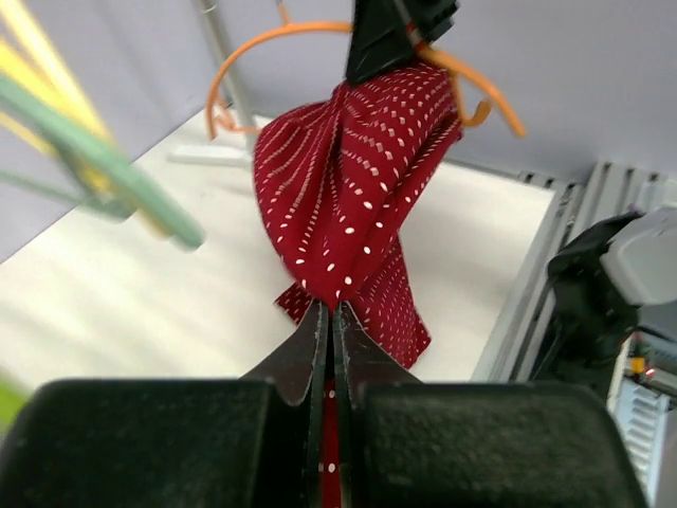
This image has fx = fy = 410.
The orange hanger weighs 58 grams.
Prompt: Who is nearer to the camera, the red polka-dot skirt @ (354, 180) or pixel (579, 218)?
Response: the red polka-dot skirt @ (354, 180)

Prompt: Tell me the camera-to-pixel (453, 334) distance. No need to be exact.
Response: 47 centimetres

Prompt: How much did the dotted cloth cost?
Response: I can't tell the cloth's price from this photo.

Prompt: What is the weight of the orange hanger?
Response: The orange hanger weighs 58 grams.

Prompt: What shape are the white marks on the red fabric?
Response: They are small round dots.

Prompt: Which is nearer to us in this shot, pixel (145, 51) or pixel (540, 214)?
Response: pixel (540, 214)

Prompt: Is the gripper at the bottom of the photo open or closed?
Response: Closed on the fabric

